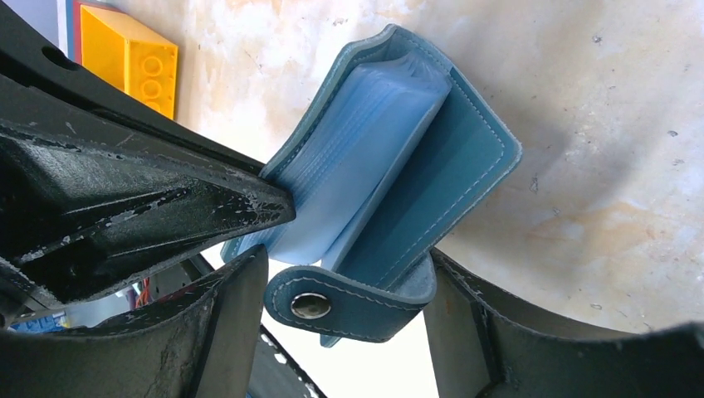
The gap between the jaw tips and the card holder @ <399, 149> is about 5.8 cm.
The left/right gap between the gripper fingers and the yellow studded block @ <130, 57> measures 14.1 cm left.
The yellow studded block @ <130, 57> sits 23.2 cm from the camera.
